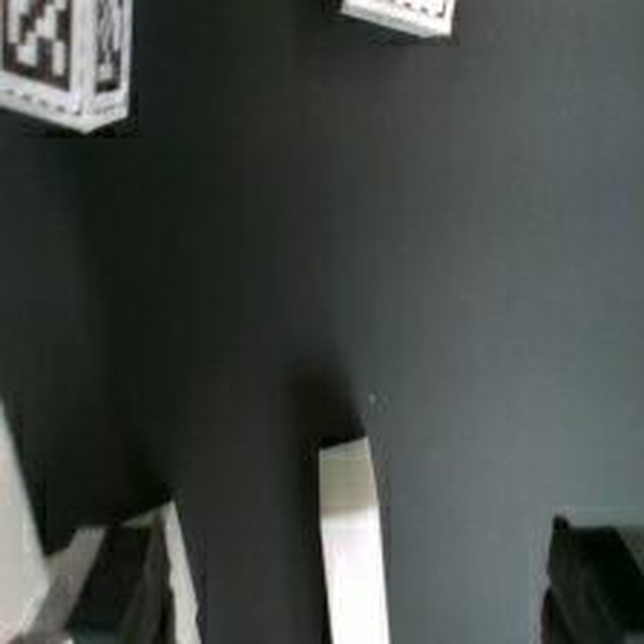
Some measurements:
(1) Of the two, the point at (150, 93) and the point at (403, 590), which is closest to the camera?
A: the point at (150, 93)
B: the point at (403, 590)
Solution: A
